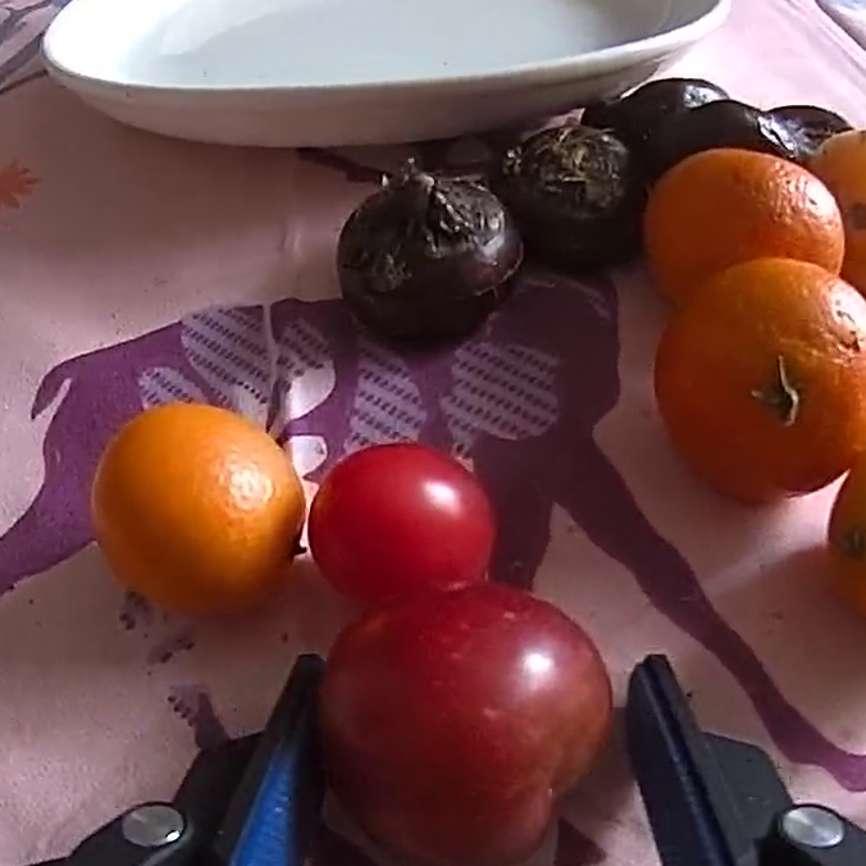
(1) As seen in the frame, should the red fruit at (465, 707) be carried up or down to reach the white plate at (365, 19)?
Solution: up
(2) Quick one: in the image, is the orange fruit at (771, 373) down or up from the white plate at (365, 19)?
Solution: down
(3) right or left: where does the white plate at (365, 19) have to go to get to the orange fruit at (771, 373)?
Solution: right
(4) Which way, closer to the camera or farther from it, must the white plate at (365, 19) be carried to arrive at the orange fruit at (771, 373)?
Solution: closer
